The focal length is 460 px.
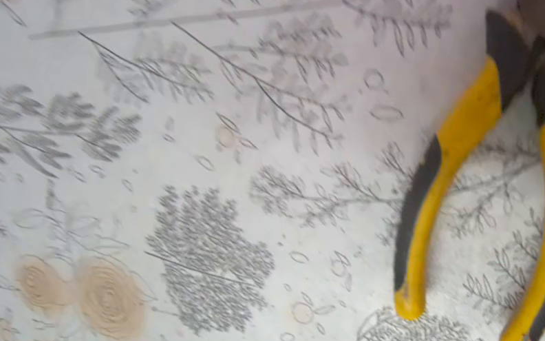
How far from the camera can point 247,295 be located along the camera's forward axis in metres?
0.198

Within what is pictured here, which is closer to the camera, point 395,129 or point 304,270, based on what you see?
point 395,129

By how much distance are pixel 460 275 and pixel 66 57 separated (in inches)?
6.88

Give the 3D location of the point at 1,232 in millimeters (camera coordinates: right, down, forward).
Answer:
(-125, 30, 248)

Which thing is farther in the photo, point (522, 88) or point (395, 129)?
point (395, 129)

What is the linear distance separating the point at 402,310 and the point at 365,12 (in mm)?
96

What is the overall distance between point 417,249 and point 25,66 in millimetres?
175

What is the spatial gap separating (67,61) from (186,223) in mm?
76

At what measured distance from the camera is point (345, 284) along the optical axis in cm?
17.8

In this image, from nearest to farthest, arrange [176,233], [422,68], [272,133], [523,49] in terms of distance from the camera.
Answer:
[523,49] → [422,68] → [272,133] → [176,233]

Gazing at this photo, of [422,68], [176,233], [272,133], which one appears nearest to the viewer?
[422,68]

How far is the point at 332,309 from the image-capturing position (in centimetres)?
18.2

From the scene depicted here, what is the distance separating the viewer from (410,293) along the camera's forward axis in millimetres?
152

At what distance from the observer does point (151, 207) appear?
0.209 meters

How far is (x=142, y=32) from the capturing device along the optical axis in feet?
0.639

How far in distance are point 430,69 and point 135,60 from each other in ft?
0.373

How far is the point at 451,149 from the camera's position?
0.138 metres

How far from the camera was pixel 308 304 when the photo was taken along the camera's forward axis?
186 mm

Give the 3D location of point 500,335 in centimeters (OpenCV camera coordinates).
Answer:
(7.9, 5.3, 14.5)

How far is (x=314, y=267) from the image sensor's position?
0.182 metres

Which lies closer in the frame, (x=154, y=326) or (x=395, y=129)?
(x=395, y=129)

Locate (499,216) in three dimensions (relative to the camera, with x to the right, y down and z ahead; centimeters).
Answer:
(7.9, 1.5, 14.9)
